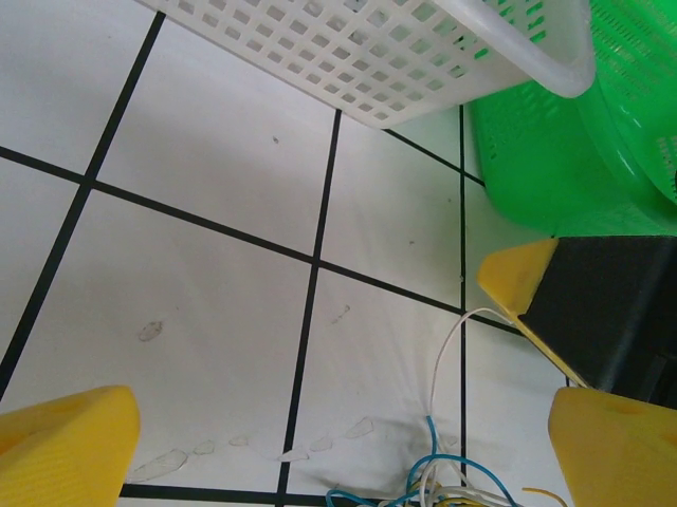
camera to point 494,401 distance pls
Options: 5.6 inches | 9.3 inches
9.3 inches
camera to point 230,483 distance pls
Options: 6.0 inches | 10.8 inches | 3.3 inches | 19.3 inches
6.0 inches
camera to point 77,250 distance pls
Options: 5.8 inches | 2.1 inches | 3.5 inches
5.8 inches
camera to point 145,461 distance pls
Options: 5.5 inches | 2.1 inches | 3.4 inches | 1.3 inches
5.5 inches
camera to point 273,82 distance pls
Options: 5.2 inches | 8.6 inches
8.6 inches
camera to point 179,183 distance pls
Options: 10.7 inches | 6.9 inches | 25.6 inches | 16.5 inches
6.9 inches
